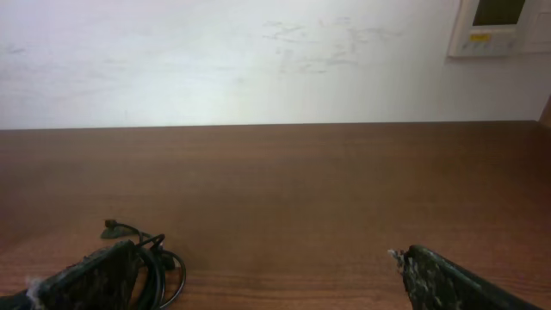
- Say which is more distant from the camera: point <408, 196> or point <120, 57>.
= point <120, 57>
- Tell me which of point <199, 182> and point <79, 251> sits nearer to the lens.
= point <79, 251>
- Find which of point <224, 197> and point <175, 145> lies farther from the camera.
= point <175, 145>
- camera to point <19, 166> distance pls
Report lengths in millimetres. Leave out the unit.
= 498
